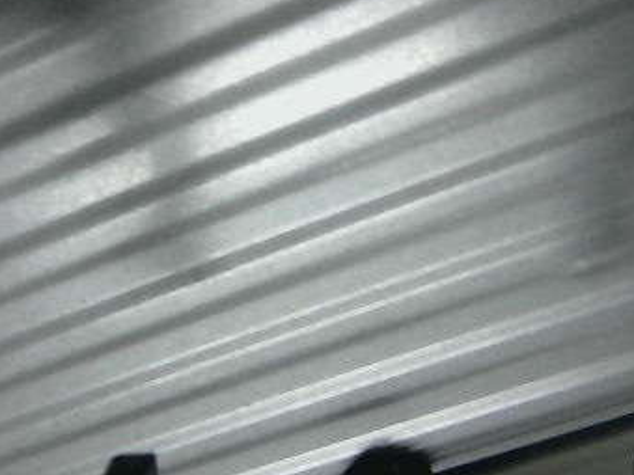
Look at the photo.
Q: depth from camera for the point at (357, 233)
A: 15.3 cm.
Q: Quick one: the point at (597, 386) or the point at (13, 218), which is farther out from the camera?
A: The point at (597, 386).
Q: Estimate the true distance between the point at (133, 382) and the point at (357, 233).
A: 5.8 cm.
